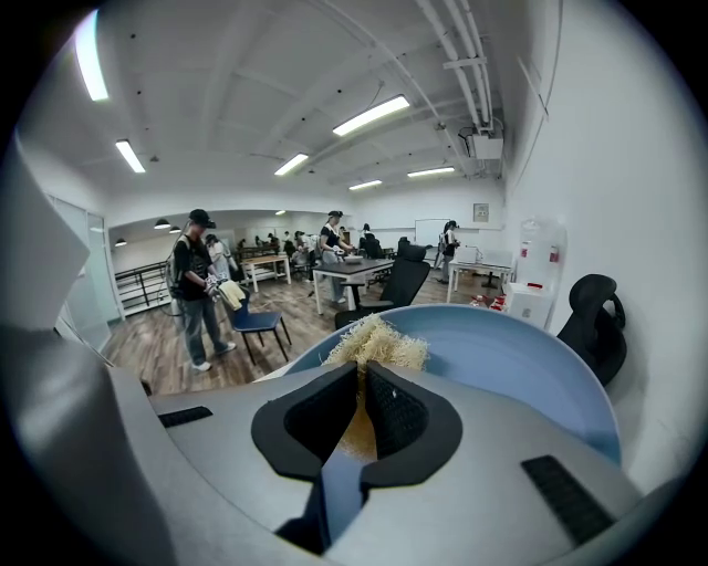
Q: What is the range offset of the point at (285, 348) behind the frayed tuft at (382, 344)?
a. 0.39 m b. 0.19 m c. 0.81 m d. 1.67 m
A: d
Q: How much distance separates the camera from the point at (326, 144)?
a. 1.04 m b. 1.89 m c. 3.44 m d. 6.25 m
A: c
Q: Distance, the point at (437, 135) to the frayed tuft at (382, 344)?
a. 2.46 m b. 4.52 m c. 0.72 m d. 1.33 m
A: b
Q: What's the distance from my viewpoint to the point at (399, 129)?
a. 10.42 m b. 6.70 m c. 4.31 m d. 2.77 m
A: d
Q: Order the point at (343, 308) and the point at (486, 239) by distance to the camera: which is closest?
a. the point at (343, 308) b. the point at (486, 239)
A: a
